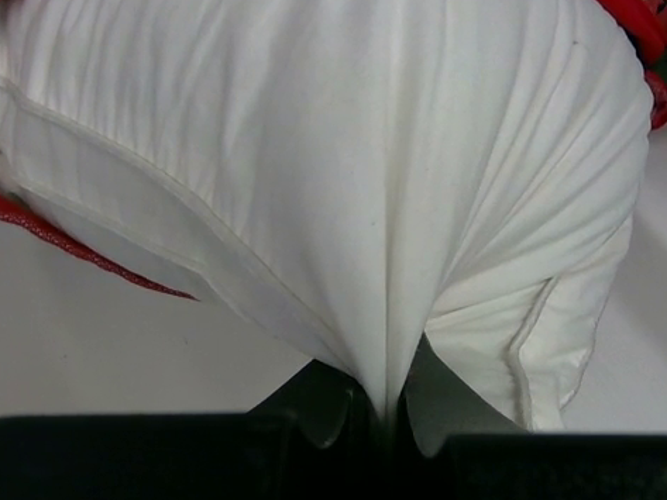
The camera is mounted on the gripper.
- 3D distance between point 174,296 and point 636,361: 0.407 metres
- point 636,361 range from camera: 0.476 metres
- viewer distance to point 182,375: 0.426 metres
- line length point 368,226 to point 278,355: 0.354 metres
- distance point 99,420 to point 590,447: 0.030 metres
